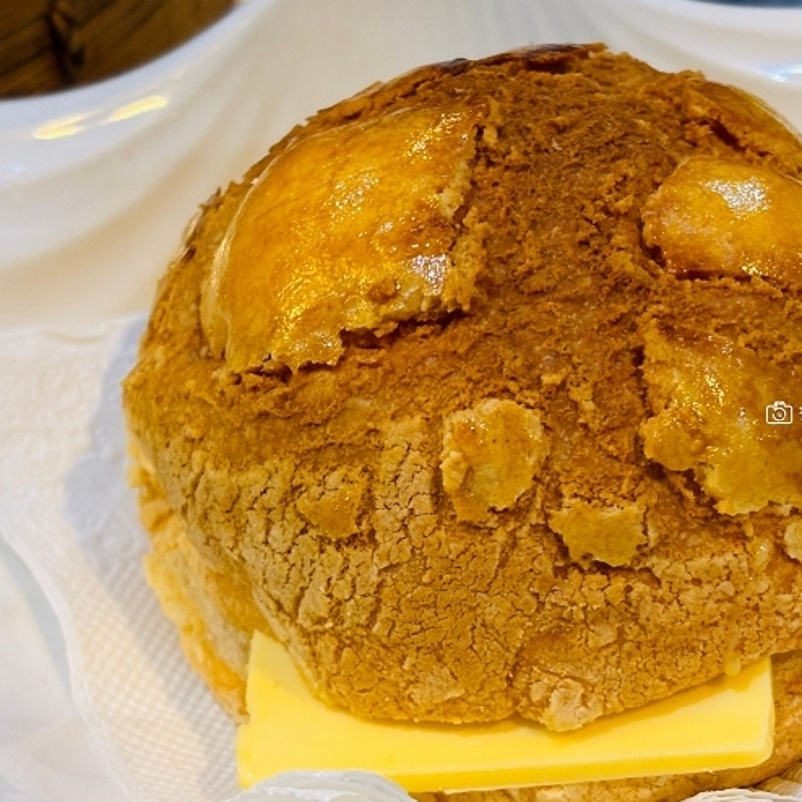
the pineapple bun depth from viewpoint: 20.2 centimeters
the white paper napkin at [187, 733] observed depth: 22.9 centimeters
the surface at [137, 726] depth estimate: 22.7 centimeters
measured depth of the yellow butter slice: 20.6 centimeters
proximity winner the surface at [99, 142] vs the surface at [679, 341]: the surface at [679, 341]
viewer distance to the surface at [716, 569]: 20.1 centimeters
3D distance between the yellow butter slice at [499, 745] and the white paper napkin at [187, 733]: 4.7 centimeters
